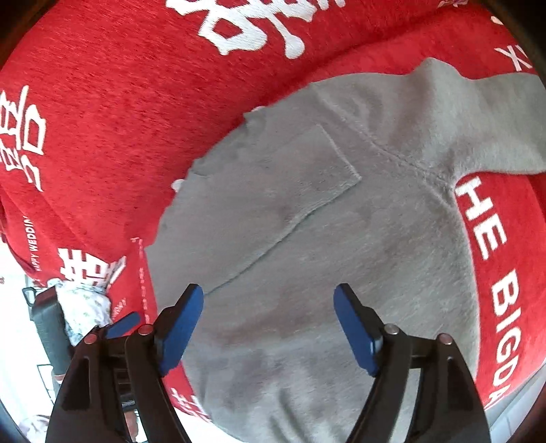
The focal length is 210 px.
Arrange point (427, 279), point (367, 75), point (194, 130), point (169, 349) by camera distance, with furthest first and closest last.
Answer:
point (194, 130), point (367, 75), point (427, 279), point (169, 349)

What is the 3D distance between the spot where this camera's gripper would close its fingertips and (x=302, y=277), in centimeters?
6.6

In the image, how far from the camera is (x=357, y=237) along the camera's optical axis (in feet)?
0.541

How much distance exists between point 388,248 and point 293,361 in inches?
5.28

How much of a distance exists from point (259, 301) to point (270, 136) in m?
0.192

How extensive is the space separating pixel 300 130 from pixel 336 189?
0.087 metres

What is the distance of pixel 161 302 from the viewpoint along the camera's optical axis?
1.081ft

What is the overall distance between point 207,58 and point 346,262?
257 mm

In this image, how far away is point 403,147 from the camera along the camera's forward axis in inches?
5.74

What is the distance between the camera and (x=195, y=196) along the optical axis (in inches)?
12.18

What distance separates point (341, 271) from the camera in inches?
6.60

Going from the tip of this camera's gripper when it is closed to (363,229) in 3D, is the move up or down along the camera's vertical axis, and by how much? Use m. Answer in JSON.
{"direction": "up", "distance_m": 0.036}

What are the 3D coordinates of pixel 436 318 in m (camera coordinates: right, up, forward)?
(0.129, -0.069, 0.112)

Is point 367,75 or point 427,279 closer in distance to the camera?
point 427,279

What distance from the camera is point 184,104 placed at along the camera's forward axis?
0.215 m

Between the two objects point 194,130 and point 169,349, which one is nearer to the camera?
point 169,349

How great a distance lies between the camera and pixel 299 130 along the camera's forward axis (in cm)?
21.7

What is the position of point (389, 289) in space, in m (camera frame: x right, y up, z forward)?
(0.095, -0.047, 0.140)

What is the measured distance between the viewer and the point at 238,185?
25.5cm

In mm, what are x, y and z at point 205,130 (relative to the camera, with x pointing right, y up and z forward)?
(-91, 141, 267)

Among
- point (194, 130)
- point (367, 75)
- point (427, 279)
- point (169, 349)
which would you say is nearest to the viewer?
point (169, 349)

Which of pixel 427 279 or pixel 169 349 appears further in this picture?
pixel 427 279

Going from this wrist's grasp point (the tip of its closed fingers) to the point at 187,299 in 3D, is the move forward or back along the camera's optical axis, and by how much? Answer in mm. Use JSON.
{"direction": "back", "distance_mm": 34}

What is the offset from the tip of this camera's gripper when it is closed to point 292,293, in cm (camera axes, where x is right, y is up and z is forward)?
(2.1, -2.4, 6.1)

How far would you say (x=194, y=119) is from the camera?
24.1 cm

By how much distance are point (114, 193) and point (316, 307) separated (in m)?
0.369

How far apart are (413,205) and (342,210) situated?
0.208 feet
